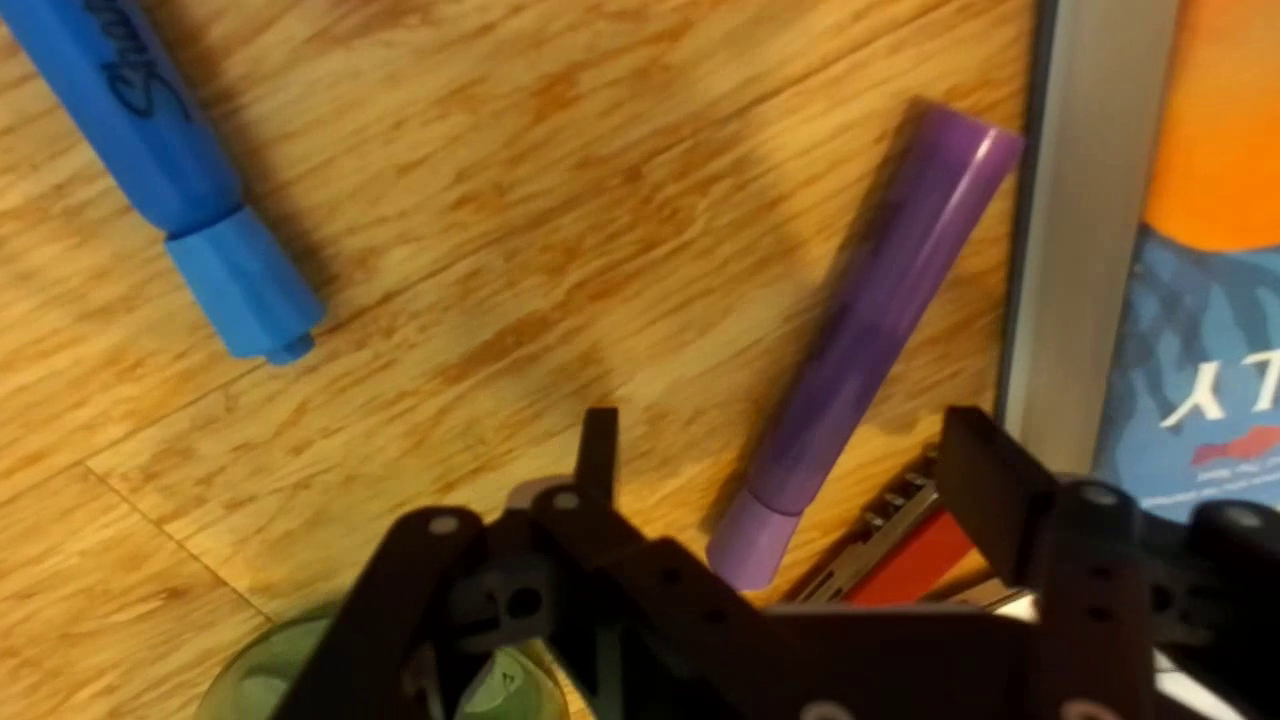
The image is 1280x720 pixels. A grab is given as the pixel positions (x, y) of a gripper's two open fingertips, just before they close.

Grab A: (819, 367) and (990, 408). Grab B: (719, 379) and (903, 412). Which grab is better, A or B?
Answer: B

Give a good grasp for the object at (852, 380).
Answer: [[761, 341], [900, 380]]

